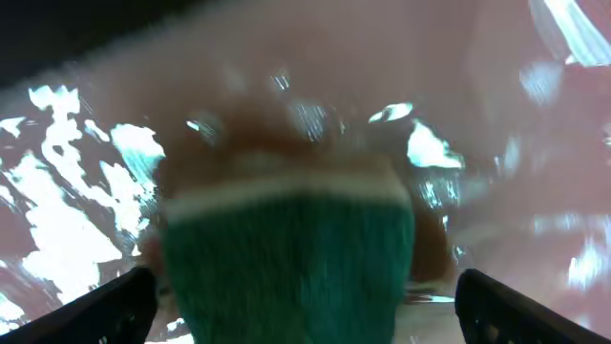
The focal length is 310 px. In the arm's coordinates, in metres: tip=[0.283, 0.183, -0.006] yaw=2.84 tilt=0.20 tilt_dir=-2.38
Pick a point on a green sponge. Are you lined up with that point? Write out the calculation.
Green sponge: at (290, 258)
Going straight down, the gripper lands at: (303, 282)
Offset right in the picture ≈ -0.004 m
Offset up in the picture ≈ 0.017 m
Picture right, in the arm's axes = (cos(yaw), sin(yaw)) = (cos(2.84), sin(2.84)) = (-0.955, 0.297)
Picture up, in the arm's axes = (-sin(yaw), cos(yaw)) = (-0.297, -0.955)
Move = offset right * picture right + offset up * picture up = -0.004 * (-0.955, 0.297) + 0.017 * (-0.297, -0.955) = (-0.001, -0.017) m
New position = tip + move = (0.283, 0.183) + (-0.001, -0.017) = (0.282, 0.166) m
Distance to move = sqrt((-0.001)^2 + (-0.017)^2) = 0.017 m
Lined up (within 0.02 m)? 0.017 < 0.02, so yes
